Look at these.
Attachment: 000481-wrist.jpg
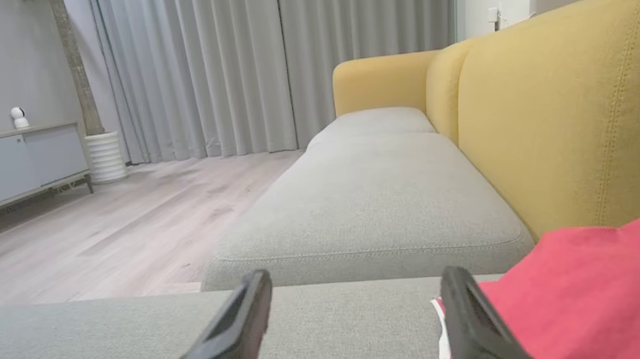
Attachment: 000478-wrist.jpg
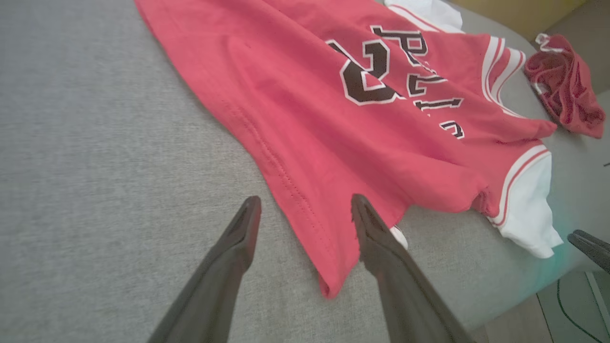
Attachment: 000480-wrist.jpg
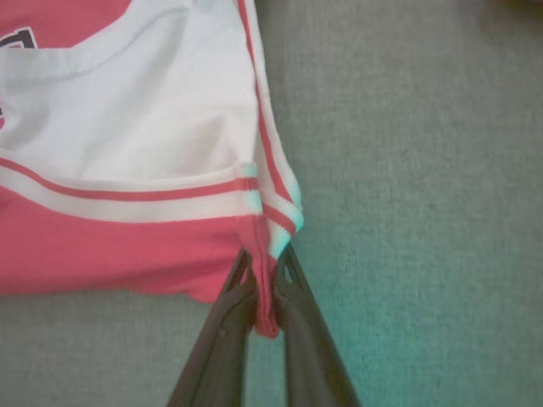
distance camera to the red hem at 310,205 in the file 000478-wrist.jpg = 0.16 m.
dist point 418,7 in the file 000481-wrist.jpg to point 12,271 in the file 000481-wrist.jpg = 3.33 m.
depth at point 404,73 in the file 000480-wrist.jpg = 0.13 m.
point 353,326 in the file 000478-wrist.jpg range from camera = 0.17 m.
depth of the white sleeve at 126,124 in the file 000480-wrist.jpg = 0.13 m.
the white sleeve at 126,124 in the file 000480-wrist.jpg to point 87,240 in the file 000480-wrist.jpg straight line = 0.05 m.
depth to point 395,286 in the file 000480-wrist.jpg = 0.11 m.
